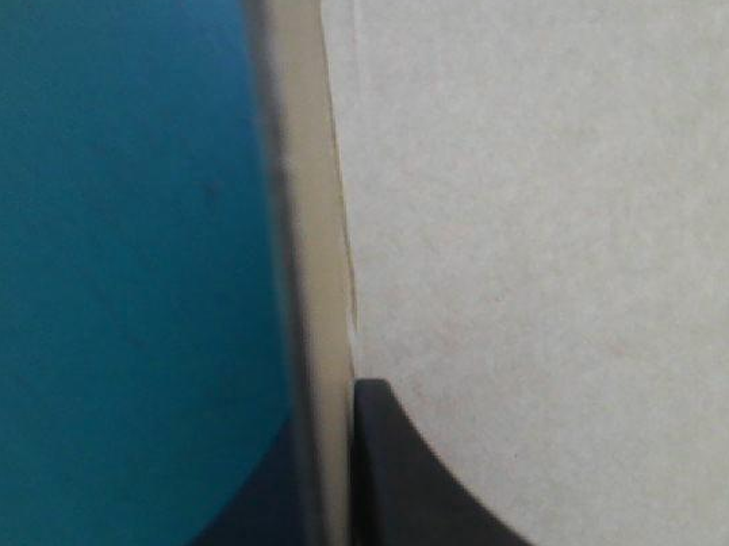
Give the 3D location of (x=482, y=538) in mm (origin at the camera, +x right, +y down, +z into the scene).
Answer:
(12, 28, 71)

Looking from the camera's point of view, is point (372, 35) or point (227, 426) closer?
point (372, 35)

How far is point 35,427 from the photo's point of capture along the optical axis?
0.25 m

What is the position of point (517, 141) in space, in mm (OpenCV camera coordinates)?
(49, -42, 215)

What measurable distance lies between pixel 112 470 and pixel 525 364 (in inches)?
6.25

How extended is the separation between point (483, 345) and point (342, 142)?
84mm

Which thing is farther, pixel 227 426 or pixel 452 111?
pixel 227 426

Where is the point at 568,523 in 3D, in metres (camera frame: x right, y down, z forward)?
(0.072, 0.089, 0.245)

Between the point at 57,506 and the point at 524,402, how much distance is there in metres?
0.18

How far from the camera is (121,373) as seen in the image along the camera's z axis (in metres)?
0.24

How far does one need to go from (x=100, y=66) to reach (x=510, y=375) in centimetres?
17.2

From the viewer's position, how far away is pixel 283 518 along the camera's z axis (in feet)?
0.25

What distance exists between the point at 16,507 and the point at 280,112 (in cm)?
18.7

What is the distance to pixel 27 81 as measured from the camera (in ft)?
0.72

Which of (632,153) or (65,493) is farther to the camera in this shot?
(65,493)

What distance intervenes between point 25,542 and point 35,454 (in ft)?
0.13

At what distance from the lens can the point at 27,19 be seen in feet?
0.71

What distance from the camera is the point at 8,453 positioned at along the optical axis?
0.26m

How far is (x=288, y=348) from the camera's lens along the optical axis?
0.24 meters

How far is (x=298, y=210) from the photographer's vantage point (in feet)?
0.75

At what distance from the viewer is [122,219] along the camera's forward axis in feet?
0.76
